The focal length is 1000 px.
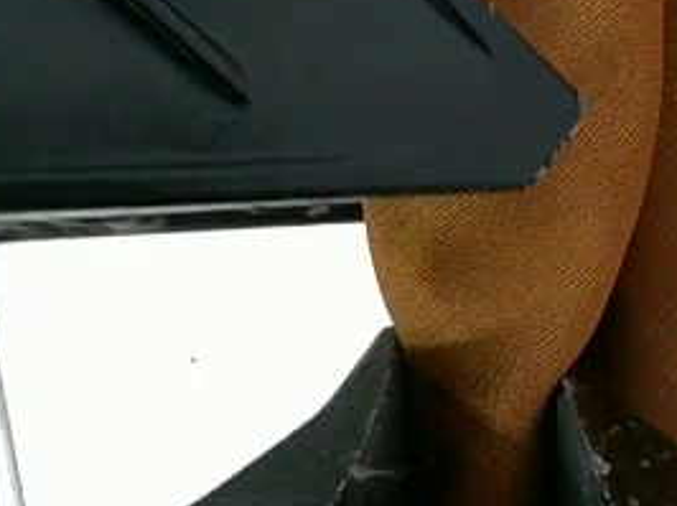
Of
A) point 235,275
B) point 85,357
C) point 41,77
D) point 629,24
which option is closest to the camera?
point 41,77

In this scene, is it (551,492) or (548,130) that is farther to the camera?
(551,492)

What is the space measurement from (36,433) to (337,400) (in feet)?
0.61

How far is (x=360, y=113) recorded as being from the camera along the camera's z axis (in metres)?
0.10

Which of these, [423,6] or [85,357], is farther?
[85,357]

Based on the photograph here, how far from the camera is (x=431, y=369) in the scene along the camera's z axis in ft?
0.41

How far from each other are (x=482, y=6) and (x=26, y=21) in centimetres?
4.1

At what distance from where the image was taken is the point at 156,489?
0.24 m

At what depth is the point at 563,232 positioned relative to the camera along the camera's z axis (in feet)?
0.39

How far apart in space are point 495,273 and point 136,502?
0.16m

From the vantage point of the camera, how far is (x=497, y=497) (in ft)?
0.40

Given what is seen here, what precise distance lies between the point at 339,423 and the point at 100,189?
0.04m

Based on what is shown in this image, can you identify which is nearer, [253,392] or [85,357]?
[253,392]

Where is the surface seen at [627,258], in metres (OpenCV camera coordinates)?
(0.039, 0.001, 0.130)

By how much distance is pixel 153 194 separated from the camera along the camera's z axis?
0.296ft

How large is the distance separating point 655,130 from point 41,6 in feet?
0.24

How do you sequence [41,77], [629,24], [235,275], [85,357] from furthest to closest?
[85,357]
[235,275]
[629,24]
[41,77]

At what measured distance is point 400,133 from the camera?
0.312 ft

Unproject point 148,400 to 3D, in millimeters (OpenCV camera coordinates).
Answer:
(-42, 34, 237)

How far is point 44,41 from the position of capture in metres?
0.09

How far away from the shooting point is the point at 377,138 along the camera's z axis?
0.10m

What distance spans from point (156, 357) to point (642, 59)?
0.480 ft

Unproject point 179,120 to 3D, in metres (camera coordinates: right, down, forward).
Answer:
(-0.014, -0.012, 0.091)
